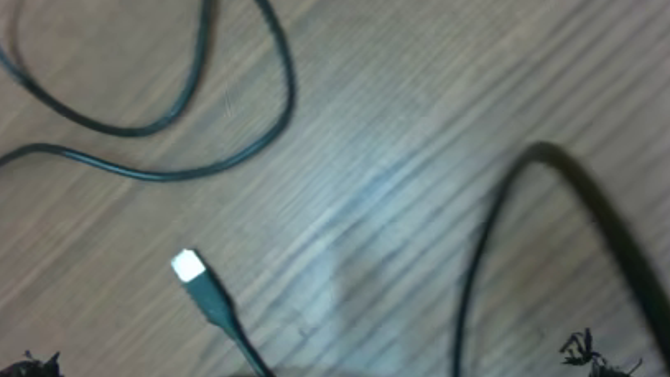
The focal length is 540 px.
Input: Now find how far the surface at (94,168) is from the surface at (223,114).
Output: 0.079 metres.
Input: Estimate the distance from the camera to the surface at (664,321).
Output: 0.221 metres.
Input: At what distance from the camera does the surface at (497,236) appear?
Output: 0.238 metres.
Input: Report the depth value at the surface at (501,37).
Output: 0.244 metres.
Input: How far is the surface at (501,376) to the surface at (497,236)?
Output: 0.061 metres.
